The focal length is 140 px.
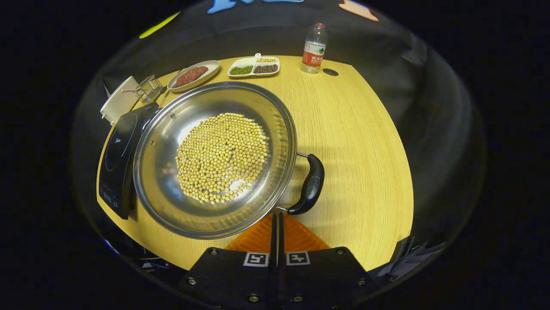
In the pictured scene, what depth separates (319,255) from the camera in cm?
6.1

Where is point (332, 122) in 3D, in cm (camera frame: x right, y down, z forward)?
(11.7, -8.3, 25.9)

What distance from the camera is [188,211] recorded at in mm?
158

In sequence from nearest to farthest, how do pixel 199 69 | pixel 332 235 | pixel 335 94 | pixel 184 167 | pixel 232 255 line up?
pixel 232 255
pixel 332 235
pixel 184 167
pixel 335 94
pixel 199 69

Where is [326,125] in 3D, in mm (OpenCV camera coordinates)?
(101, -75, 256)

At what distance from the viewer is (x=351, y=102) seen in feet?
0.95

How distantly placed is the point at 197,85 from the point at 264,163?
362 millimetres

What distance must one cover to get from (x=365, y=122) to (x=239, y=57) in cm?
54.5

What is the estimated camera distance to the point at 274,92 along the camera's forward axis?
303 millimetres

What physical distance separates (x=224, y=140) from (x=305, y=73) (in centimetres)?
34.1

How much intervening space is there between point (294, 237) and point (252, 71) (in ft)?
1.44

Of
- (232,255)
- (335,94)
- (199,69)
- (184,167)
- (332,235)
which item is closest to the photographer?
(232,255)

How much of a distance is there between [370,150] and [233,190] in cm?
26.2

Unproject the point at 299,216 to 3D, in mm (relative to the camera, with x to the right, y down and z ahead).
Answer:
(34, 97, 185)

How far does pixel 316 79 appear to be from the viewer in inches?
12.90

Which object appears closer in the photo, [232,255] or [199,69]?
[232,255]

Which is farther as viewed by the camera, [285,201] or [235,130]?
[235,130]

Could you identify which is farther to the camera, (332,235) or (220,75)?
(220,75)

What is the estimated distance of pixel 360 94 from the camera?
0.30 meters

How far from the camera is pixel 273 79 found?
1.083 feet

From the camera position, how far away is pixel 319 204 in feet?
0.63

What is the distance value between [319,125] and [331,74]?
0.27 meters

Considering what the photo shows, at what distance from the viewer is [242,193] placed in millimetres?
182
